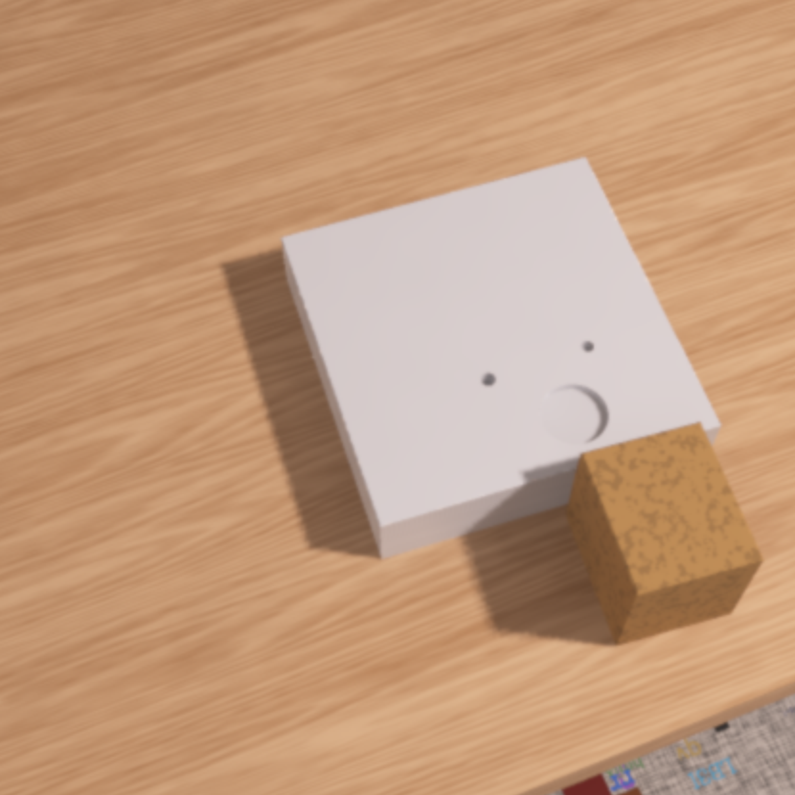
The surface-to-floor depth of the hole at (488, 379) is 7 millimeters.
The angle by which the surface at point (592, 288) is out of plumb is 90 degrees.
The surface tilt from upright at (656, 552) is 90 degrees.
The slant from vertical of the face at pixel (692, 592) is 0 degrees.
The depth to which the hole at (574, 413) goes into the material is 4 millimeters.
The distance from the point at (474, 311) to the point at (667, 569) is 154 millimeters.
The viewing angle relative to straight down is 30 degrees.
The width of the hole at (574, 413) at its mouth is 30 millimeters.
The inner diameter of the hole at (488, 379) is 7 millimeters.
